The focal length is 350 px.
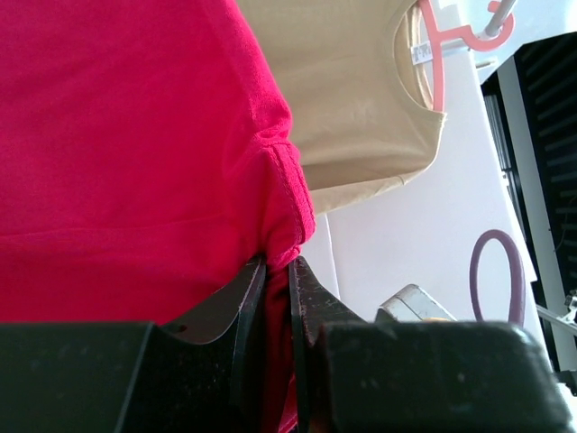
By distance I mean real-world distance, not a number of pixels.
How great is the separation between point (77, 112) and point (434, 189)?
28.54 inches

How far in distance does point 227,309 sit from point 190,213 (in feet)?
0.259

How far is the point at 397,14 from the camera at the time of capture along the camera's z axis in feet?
1.902

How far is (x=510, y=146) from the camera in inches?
133.26

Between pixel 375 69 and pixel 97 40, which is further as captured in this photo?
pixel 375 69

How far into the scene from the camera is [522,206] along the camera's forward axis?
132.79 inches

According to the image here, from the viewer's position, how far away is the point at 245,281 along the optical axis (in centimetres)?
10.7

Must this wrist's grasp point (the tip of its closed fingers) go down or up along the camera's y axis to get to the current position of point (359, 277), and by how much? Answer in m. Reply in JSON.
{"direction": "down", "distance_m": 0.110}

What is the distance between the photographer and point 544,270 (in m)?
3.330

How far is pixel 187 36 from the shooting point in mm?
153

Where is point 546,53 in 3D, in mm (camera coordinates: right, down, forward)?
(2125, -1394, 2900)

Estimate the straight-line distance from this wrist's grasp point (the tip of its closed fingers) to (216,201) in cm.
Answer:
3.6

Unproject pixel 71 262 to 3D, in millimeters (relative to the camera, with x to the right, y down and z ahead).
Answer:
(-98, 18, 156)

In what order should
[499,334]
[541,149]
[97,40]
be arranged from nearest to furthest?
[499,334] < [97,40] < [541,149]

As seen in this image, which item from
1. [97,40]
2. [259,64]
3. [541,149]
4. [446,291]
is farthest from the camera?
[541,149]

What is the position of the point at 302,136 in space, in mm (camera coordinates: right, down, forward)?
(20, -147, 611)

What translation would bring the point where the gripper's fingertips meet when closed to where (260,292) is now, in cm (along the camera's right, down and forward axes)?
(-0.3, 0.4, -4.7)

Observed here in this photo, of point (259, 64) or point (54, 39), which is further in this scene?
point (54, 39)

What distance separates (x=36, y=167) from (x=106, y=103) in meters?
0.046

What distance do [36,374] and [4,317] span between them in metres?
0.171

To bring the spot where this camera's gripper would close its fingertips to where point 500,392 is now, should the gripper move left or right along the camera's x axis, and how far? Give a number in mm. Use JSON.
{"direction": "right", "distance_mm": 24}

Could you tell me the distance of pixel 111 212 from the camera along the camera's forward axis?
0.527 feet

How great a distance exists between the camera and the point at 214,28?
147 mm

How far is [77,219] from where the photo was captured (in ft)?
0.529

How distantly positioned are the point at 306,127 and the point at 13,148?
48.8 centimetres

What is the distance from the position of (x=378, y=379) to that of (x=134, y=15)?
18.4 centimetres

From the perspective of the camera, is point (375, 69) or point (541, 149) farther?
point (541, 149)
